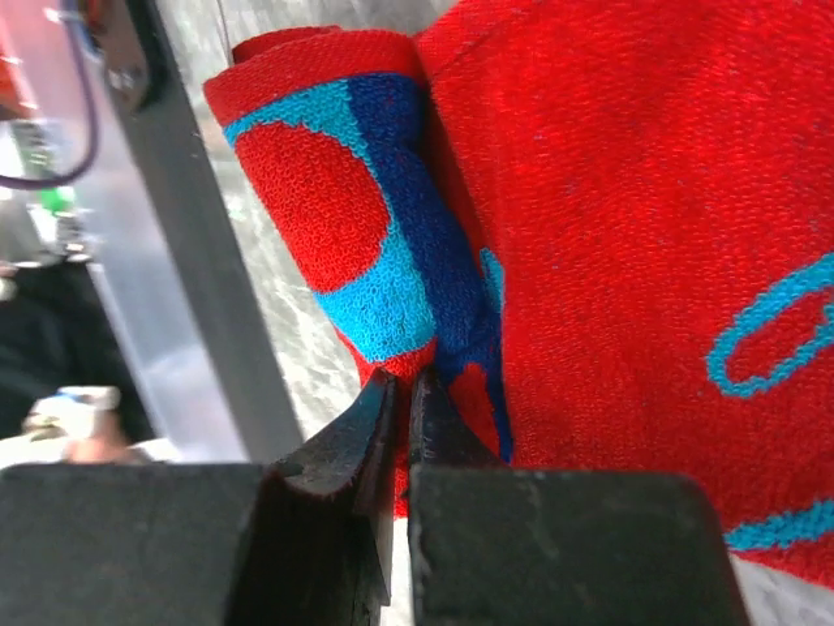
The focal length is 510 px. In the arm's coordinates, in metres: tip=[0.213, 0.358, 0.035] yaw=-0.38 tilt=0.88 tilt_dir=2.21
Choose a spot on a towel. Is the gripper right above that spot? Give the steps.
Towel: at (627, 157)
Going straight down, the gripper lands at: (456, 349)
Error right in the picture ≈ 0.049 m
Error up in the picture ≈ 0.066 m
Picture right, in the arm's axes = (cos(yaw), sin(yaw)) = (cos(-0.38), sin(-0.38)) = (0.929, -0.371)
Picture up, in the arm's axes = (-sin(yaw), cos(yaw)) = (0.371, 0.929)
Move = error right × picture right + error up × picture up = 0.049 × (0.929, -0.371) + 0.066 × (0.371, 0.929) = (0.070, 0.043) m
New position = tip + move = (0.213, 0.358) + (0.070, 0.043) = (0.283, 0.401) m
Length of the move = √(0.070² + 0.043²) = 0.082 m
Lined up (within 0.02 m)? 0.082 ≥ 0.02, so no
